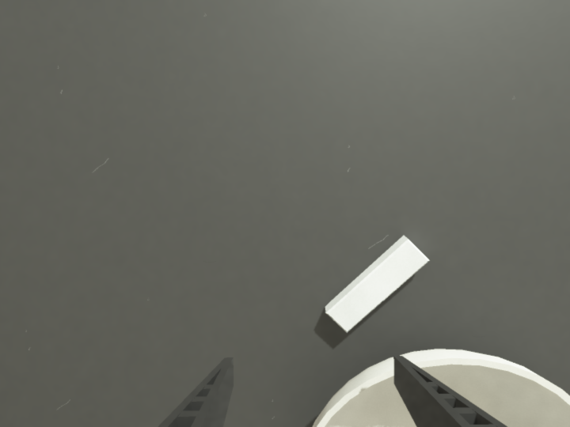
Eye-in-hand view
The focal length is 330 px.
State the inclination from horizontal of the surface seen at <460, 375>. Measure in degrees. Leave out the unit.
28
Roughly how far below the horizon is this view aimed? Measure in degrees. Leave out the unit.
79
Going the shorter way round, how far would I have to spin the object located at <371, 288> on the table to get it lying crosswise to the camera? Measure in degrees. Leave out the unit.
46
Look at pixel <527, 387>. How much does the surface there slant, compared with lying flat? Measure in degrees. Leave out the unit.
51
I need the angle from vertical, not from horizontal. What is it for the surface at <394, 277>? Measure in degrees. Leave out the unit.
90
